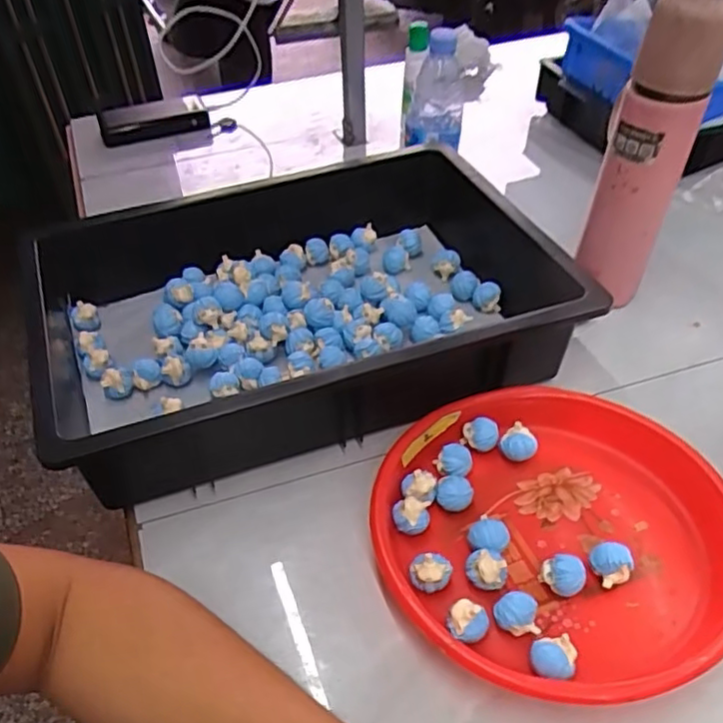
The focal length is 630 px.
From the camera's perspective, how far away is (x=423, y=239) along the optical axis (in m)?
0.76

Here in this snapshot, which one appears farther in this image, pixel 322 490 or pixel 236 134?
pixel 236 134

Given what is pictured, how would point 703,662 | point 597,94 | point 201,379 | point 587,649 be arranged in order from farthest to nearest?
point 597,94
point 201,379
point 587,649
point 703,662

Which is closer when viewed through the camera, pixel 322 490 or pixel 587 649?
pixel 587 649

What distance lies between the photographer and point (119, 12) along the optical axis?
1881 millimetres

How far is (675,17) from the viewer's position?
0.52 metres

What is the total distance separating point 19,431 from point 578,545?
1.49 meters

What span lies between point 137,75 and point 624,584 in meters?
2.03

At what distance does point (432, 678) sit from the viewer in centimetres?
38.1

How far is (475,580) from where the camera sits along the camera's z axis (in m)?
0.42

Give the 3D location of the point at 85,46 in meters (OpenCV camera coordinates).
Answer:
(-0.744, -0.823, 1.826)

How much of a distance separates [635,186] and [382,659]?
1.466 ft

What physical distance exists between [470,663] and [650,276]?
493 mm

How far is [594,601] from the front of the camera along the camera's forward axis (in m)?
0.42

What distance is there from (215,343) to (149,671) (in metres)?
0.33

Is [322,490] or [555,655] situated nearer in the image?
[555,655]

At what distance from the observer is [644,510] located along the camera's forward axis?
1.547 ft

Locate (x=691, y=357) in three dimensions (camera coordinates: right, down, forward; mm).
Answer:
(304, 1, 610)

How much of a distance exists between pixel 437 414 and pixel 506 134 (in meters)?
0.81

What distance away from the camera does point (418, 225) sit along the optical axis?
29.70 inches

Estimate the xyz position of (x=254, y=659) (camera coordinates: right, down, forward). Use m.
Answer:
(-0.063, 0.174, 0.342)

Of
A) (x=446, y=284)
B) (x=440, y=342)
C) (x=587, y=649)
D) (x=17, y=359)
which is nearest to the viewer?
(x=587, y=649)

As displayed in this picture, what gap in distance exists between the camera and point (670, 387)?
585 mm
